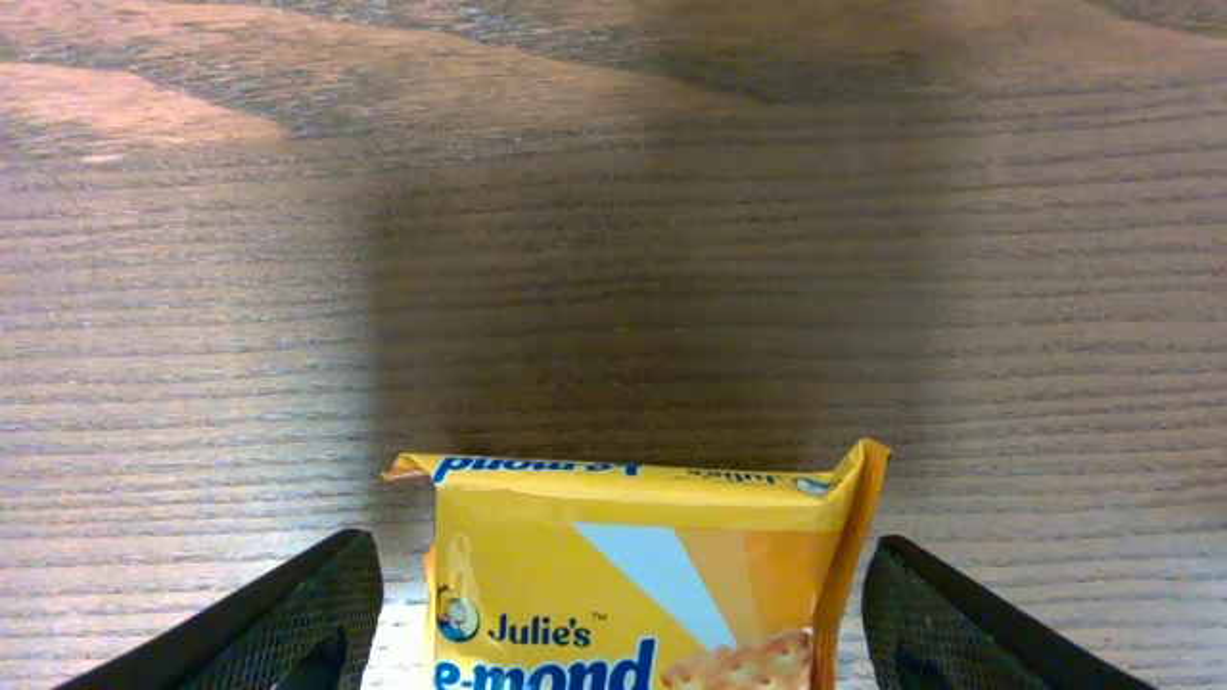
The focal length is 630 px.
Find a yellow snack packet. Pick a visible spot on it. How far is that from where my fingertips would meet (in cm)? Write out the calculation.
Where the fingertips would meet: pixel (612, 566), depth: about 9.5 cm
Yellow snack packet: pixel (633, 575), depth: about 8.6 cm
Forward = object depth - fingertip depth = 8.6 - 9.5 = -0.9 cm
Right of the fingertips: about 0.3 cm
Down from the fingertips: about -0.2 cm
Straight-line distance = sqrt(forward^2 + right^2 + down^2) = sqrt((-0.9)^2 + 0.3^2 + (-0.2)^2) = 1.0 cm
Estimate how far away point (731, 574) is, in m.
0.086
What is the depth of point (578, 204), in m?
0.104
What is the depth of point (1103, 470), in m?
0.111
